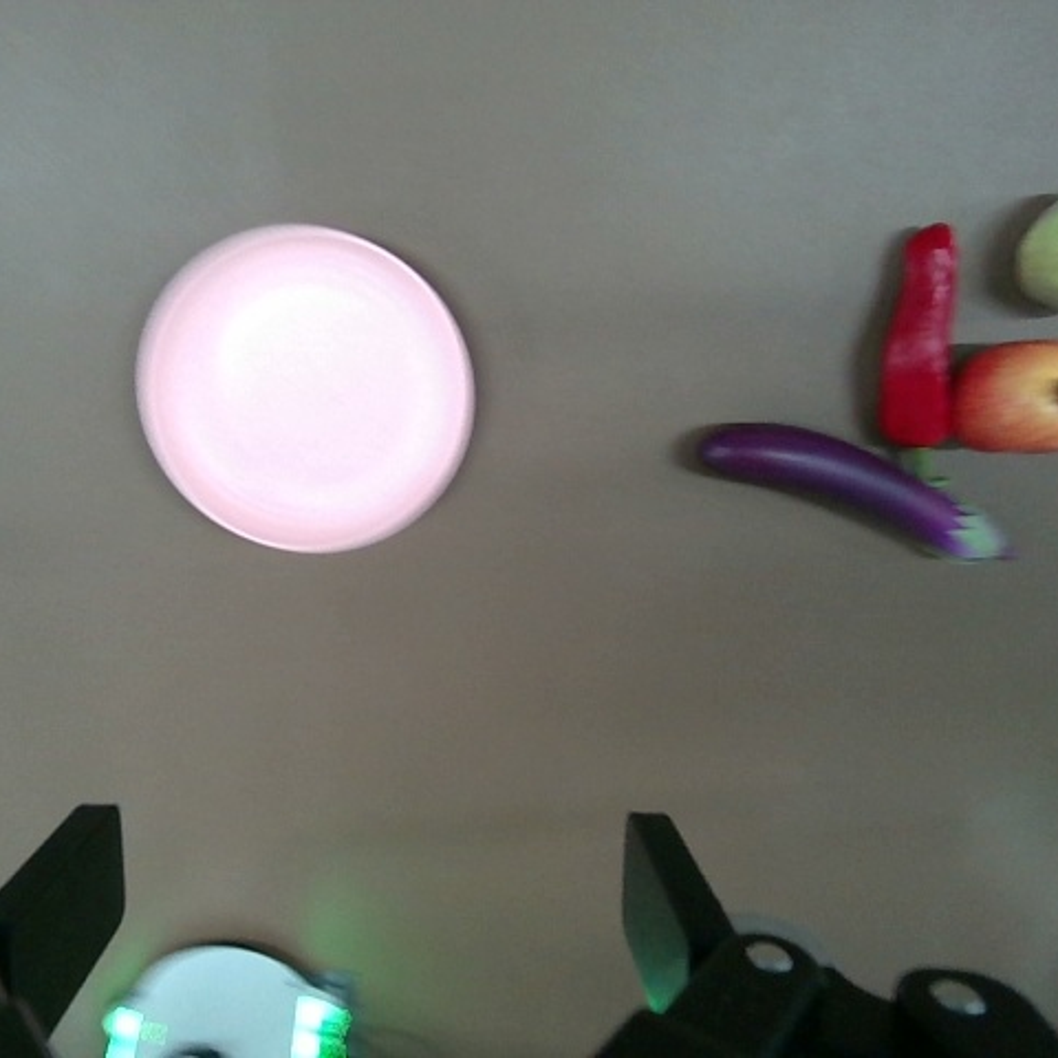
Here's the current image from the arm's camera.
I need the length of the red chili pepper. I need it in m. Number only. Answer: 0.133
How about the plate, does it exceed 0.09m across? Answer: yes
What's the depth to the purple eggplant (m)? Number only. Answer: 0.538
